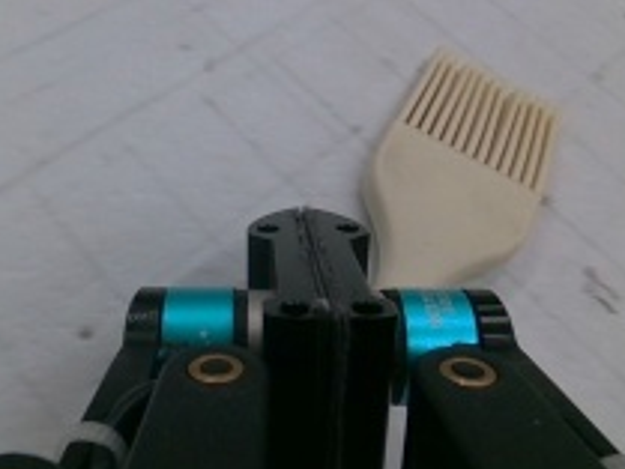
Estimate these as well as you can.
Question: From the camera, how far is the cream brush?
Answer: approx. 13.4cm

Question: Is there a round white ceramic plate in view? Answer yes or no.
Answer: no

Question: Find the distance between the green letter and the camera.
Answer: not in view

